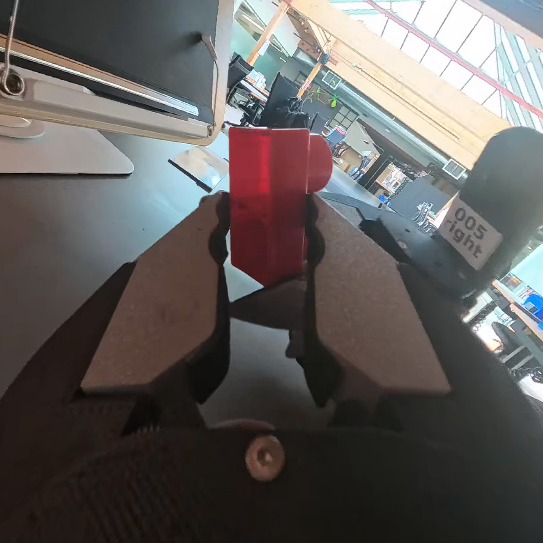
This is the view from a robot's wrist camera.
viewer distance to pixel (530,233) (metres) = 0.182
pixel (132,227) depth estimate (metres) = 0.281
pixel (27,274) or pixel (312,215) in front = pixel (312,215)
depth at pixel (313,334) (metres) = 0.076
3D dist pixel (530,233) to pixel (312,215) (metres) = 0.143
pixel (91,13) distance from lens (metres) = 0.177
pixel (511,55) camera depth (metres) = 4.556
Euclidean distance pixel (313,334) to pixel (27,274) (metres) = 0.185
